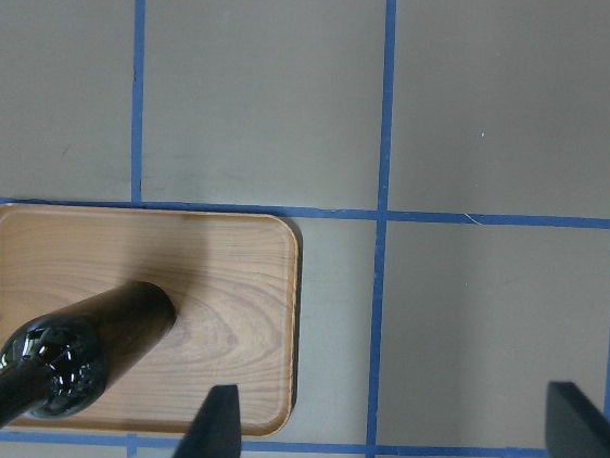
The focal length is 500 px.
Suppose you drive the end effector forward by 78 centimetres. Would you still come up short of the tray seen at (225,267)?
=> No
Looking at the image, how far left or right of the fingertips is the tray? Report lengths in cm. A rough figure will do. Say it as you would aloud.
=> Left: fourteen centimetres
